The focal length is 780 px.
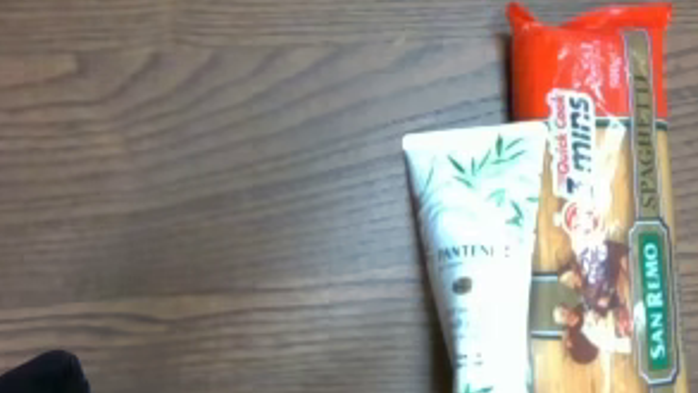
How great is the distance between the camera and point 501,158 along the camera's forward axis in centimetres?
37.9

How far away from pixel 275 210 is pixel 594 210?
162mm

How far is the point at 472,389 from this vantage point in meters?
0.350

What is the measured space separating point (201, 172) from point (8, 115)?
96 mm

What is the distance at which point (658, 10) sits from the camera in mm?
394

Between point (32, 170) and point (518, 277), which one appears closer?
point (518, 277)

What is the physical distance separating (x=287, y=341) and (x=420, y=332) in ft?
0.218

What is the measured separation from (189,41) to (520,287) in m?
0.212

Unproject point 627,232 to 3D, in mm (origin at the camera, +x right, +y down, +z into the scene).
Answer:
(139, 19, 375)

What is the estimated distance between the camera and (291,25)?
0.419 meters

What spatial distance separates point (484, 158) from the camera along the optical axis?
1.255 ft

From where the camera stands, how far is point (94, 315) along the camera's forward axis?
401mm

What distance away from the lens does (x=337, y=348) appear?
0.402 m

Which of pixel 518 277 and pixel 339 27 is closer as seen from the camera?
pixel 518 277

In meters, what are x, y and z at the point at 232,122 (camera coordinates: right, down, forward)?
(-0.058, -0.039, 0.413)

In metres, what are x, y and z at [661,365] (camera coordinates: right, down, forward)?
(0.153, 0.084, 0.370)

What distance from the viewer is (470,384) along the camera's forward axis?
1.152ft

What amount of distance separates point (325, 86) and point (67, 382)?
32.5 centimetres

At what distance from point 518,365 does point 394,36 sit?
18.4 cm

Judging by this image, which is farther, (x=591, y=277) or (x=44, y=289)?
(x=44, y=289)

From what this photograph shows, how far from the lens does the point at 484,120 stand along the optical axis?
1.368ft
